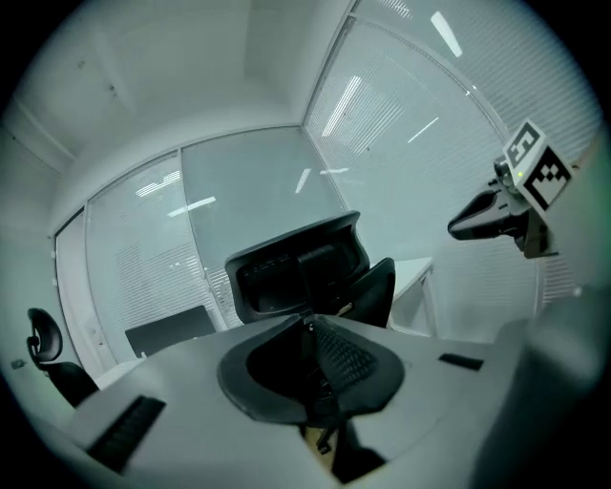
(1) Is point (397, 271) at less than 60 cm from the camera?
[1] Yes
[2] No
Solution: [2] No
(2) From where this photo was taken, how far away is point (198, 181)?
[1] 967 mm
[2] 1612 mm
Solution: [1] 967 mm
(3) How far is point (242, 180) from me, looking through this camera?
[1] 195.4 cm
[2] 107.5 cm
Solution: [2] 107.5 cm
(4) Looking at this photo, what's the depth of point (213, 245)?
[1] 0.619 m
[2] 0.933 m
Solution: [2] 0.933 m
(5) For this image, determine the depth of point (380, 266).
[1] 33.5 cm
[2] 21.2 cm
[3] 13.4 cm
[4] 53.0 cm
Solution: [1] 33.5 cm
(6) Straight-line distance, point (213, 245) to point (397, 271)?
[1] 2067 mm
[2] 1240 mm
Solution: [2] 1240 mm
